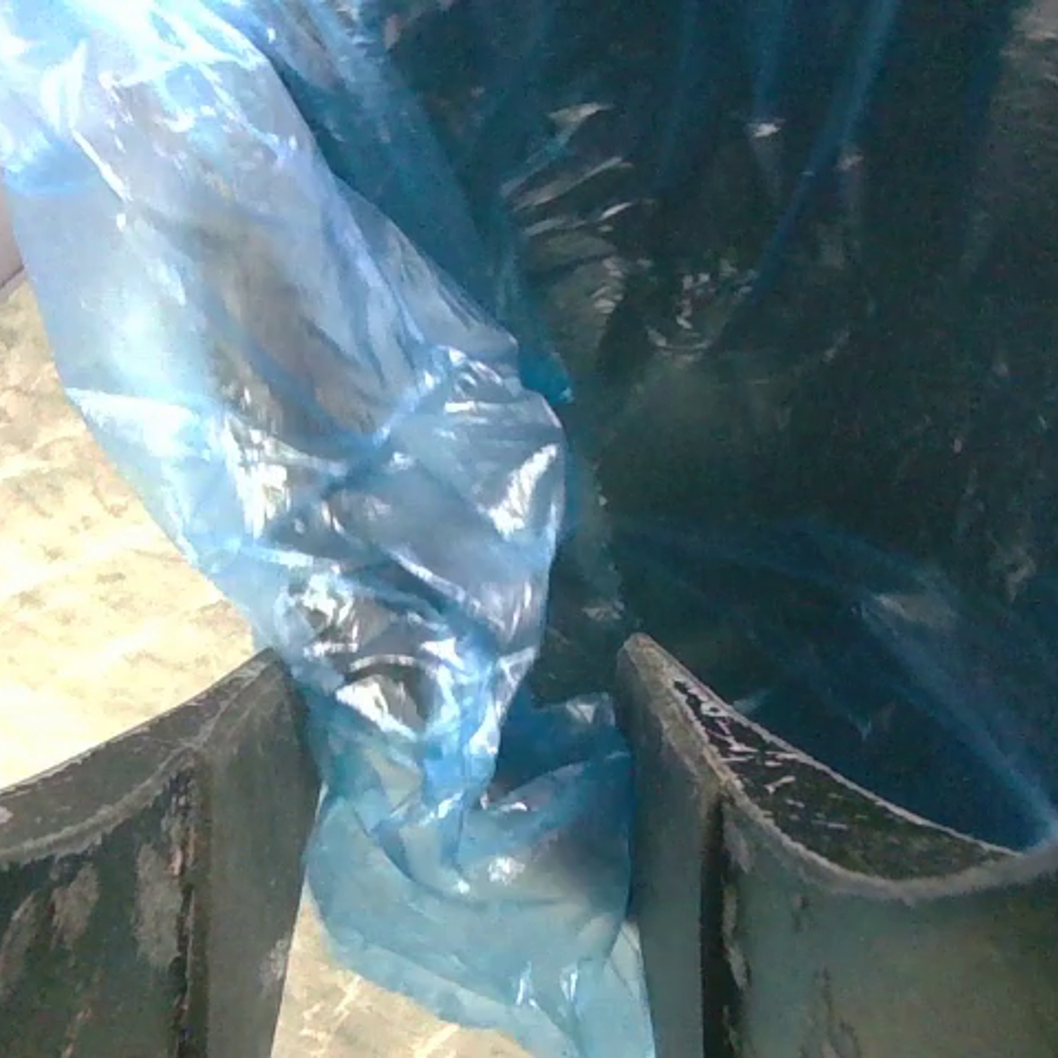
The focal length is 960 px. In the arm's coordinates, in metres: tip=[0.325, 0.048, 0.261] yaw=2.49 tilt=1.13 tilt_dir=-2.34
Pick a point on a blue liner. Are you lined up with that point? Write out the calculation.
Blue liner: pixel (307, 397)
Where the gripper would land if it went straight down: (472, 646)
Gap right in the image: about -0.028 m
Gap up in the image: about 0.027 m
Image right, in the arm's axes = (cos(yaw), sin(yaw)) = (cos(2.49), sin(2.49)) = (-0.795, 0.606)
Image up, in the arm's axes = (-sin(yaw), cos(yaw)) = (-0.606, -0.795)
Move = gap right * image right + gap up * image up = -0.028 * (-0.795, 0.606) + 0.027 * (-0.606, -0.795) = (0.006, -0.038) m
New position = tip + move = (0.325, 0.048) + (0.006, -0.038) = (0.331, 0.010) m
Length of the move = sqrt(0.006^2 + (-0.038)^2) = 0.038 m
Lined up (within 0.02 m)? 0.038 >= 0.02, so no
